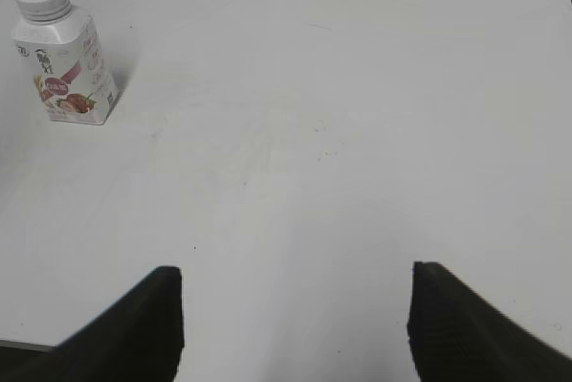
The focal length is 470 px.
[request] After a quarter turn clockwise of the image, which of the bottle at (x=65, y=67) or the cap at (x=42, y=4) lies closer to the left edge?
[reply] The bottle
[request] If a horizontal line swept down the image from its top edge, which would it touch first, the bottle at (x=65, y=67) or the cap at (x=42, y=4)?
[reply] The cap
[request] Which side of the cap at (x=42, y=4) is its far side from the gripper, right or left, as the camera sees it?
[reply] Left
